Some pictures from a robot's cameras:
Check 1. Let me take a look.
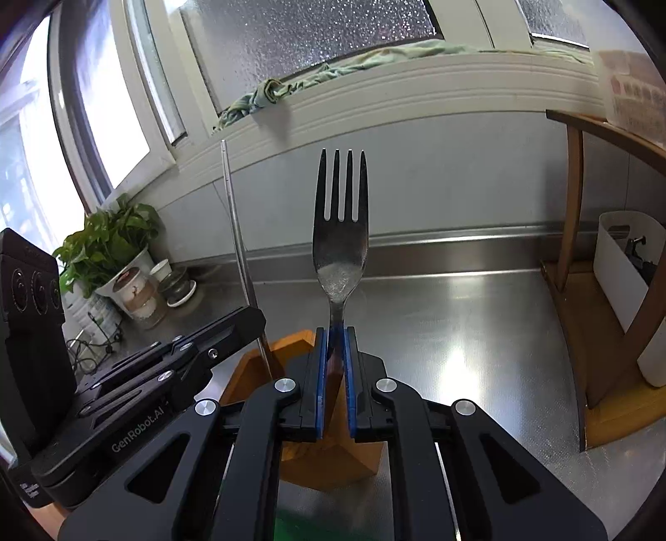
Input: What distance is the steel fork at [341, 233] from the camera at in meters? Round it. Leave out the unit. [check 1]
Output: 0.12
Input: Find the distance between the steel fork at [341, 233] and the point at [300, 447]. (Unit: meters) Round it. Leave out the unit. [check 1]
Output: 0.10
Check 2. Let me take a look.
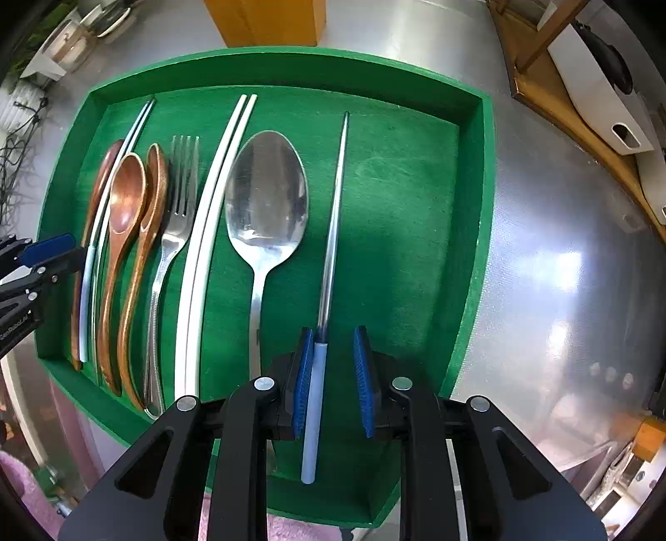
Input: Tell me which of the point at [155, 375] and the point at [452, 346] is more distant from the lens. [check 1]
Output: point at [452, 346]
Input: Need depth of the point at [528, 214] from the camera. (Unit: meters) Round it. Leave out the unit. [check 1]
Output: 0.23
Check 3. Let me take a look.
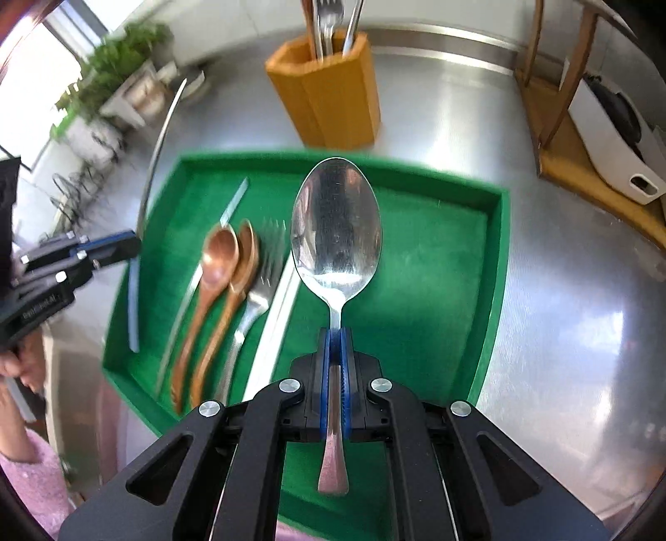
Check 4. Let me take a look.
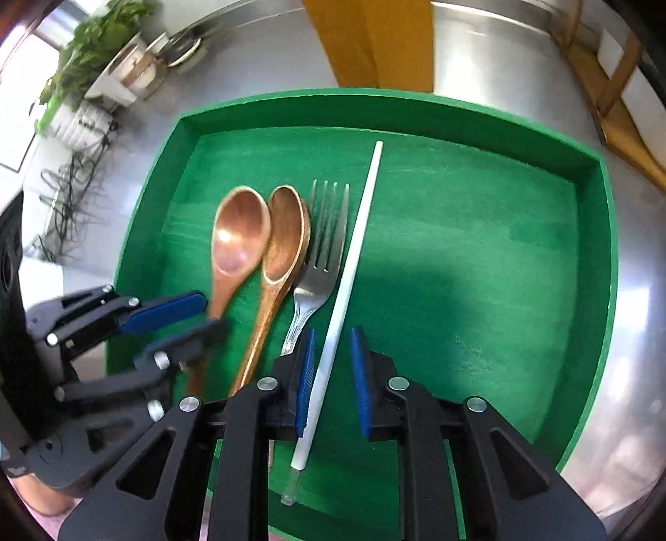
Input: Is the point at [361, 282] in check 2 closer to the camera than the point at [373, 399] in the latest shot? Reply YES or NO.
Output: NO
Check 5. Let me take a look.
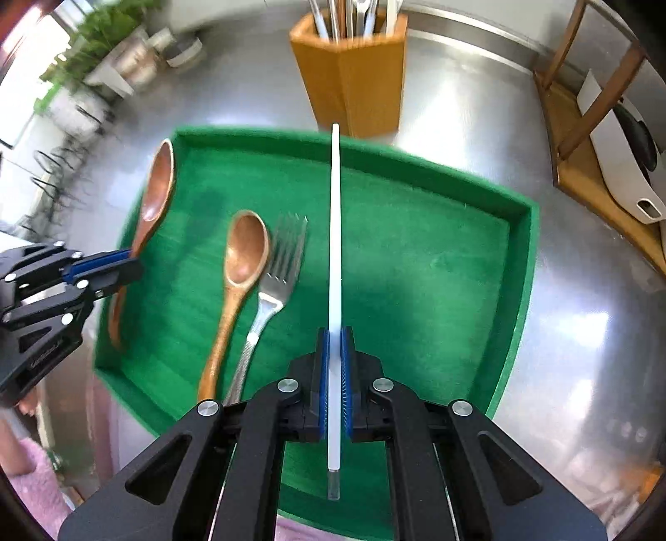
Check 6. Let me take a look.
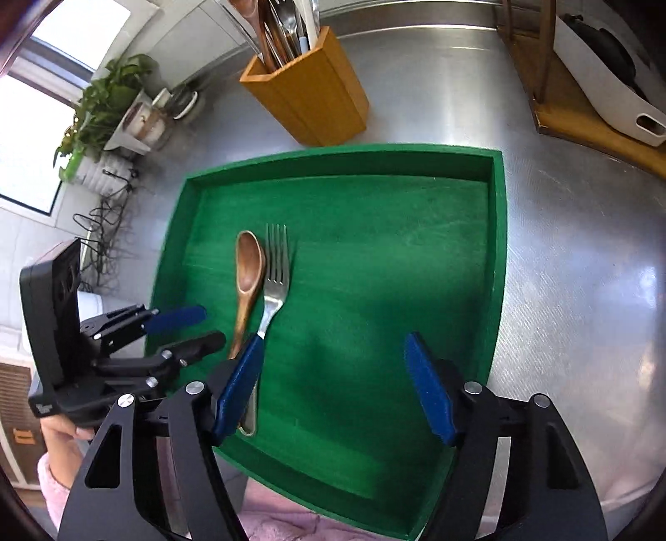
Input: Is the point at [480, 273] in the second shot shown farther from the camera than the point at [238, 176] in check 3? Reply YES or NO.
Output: NO
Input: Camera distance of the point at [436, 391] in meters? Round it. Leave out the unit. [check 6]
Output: 0.08
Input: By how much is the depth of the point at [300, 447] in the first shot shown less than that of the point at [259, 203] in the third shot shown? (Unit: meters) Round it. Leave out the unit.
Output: 0.13
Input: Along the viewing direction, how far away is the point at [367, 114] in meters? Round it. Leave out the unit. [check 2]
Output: 0.13
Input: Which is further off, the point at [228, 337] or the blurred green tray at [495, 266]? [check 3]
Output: point at [228, 337]
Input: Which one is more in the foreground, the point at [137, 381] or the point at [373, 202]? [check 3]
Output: point at [373, 202]
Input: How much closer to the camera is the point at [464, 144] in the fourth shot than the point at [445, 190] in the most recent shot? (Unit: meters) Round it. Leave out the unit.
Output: 0.04
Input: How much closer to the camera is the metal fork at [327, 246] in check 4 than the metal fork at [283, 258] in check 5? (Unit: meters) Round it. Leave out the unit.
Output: 0.04
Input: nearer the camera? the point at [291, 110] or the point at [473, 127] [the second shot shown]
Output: point at [473, 127]
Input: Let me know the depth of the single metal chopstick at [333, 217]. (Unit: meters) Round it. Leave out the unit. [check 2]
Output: 0.13
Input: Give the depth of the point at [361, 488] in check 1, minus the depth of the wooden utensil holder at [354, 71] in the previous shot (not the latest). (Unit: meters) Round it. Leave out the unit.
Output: 0.02
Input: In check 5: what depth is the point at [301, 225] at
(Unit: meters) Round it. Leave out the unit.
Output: 0.18
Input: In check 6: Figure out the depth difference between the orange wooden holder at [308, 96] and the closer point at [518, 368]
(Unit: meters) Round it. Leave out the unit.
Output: 0.04
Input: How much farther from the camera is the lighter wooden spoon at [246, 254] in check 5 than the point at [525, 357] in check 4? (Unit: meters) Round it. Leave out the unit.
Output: 0.07
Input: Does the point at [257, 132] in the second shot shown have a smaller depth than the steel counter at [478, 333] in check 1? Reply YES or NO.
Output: YES
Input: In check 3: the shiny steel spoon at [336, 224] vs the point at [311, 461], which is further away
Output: point at [311, 461]
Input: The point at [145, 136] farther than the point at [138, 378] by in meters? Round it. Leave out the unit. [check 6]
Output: 0.29
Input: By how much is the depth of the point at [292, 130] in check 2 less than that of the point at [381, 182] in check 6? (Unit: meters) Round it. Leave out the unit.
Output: 0.06
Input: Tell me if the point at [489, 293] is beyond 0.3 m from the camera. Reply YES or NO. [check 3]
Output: NO
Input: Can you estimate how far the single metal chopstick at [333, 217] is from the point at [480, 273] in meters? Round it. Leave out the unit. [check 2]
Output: 0.08
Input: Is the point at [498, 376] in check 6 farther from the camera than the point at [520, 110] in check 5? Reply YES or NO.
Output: NO
